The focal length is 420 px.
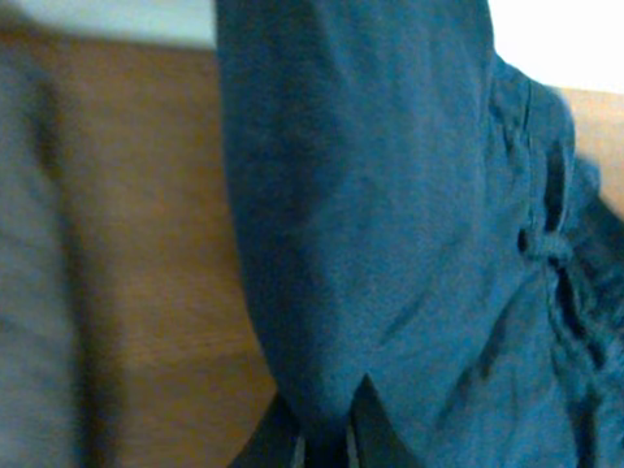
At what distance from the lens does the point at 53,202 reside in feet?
0.557

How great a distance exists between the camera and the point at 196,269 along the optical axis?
0.593 ft

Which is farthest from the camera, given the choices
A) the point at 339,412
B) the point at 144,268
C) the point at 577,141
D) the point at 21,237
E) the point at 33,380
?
the point at 577,141

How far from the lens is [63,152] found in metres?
0.176

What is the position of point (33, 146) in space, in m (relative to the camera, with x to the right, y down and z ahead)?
(-0.112, -0.035, 0.173)

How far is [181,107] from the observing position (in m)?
0.199

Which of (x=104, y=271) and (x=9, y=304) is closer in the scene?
(x=9, y=304)

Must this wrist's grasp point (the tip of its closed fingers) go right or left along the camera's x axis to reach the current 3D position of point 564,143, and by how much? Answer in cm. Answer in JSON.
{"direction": "right", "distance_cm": 17.2}

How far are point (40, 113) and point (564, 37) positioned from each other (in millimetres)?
296

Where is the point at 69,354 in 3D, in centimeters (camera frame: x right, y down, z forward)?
(-8.3, 4.1, 14.8)

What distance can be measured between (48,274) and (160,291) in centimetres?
3.9

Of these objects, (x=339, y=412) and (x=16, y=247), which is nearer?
(x=339, y=412)

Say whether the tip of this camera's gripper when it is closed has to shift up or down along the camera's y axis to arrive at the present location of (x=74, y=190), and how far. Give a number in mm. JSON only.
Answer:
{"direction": "up", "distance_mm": 51}

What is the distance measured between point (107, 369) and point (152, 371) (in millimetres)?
16

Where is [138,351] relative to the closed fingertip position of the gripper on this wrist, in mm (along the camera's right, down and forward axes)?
(-70, 11, 69)

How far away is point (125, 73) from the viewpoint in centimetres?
19.5

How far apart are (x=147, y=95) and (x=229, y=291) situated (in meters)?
0.097

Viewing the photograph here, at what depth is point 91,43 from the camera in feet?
0.635

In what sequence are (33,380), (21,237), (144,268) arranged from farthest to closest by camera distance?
1. (144,268)
2. (21,237)
3. (33,380)

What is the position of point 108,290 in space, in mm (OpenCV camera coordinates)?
(-79, 22, 167)

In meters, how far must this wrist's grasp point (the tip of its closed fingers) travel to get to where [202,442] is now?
0.094

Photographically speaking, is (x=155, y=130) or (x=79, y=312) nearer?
(x=79, y=312)

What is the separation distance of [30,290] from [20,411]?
38mm

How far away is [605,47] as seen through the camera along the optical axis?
0.282m

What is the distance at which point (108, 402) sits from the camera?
15.6 centimetres

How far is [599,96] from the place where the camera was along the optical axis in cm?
32.1

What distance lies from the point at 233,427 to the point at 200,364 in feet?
0.091
